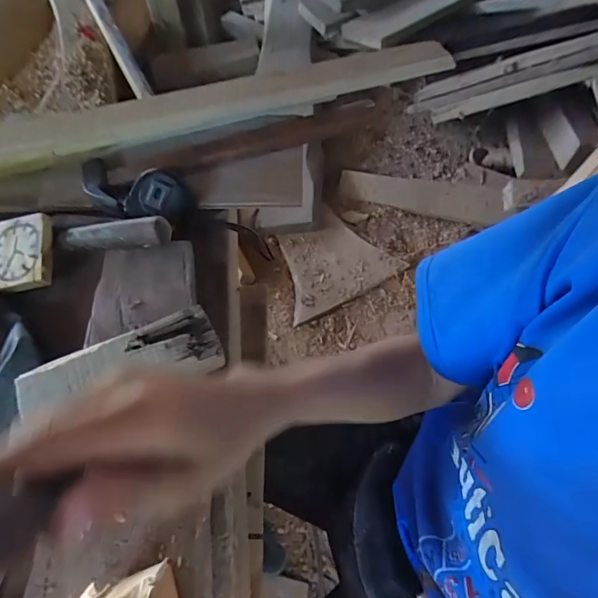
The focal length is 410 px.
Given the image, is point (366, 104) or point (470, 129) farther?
point (470, 129)

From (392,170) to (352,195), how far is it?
0.187m

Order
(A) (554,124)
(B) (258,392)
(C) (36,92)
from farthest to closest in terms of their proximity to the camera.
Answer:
(C) (36,92) > (A) (554,124) > (B) (258,392)

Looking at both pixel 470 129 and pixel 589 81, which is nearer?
pixel 589 81

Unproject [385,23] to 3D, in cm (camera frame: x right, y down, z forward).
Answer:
(28.9, -92.2, 140.1)

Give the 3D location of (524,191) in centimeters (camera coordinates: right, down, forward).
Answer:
(59.4, -28.3, 110.8)

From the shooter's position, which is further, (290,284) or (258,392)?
(290,284)

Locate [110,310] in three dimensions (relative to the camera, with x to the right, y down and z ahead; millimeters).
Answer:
(-183, 11, 392)

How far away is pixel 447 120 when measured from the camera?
4.861ft

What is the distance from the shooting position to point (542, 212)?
0.823ft

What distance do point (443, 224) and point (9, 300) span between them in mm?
1249

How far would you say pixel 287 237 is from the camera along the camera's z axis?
1.333 meters

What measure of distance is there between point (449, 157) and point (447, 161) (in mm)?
21

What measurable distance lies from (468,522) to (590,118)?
4.775 ft

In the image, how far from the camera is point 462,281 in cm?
29.2

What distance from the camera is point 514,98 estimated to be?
1.319 metres

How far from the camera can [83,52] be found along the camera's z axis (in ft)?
5.731

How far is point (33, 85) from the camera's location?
172.2 cm

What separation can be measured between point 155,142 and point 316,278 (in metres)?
0.839

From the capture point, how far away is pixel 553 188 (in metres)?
1.098

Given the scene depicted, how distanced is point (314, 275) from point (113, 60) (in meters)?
1.339

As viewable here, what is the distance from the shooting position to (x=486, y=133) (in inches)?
58.40

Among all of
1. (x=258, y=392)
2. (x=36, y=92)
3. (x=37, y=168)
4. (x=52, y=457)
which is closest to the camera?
(x=52, y=457)
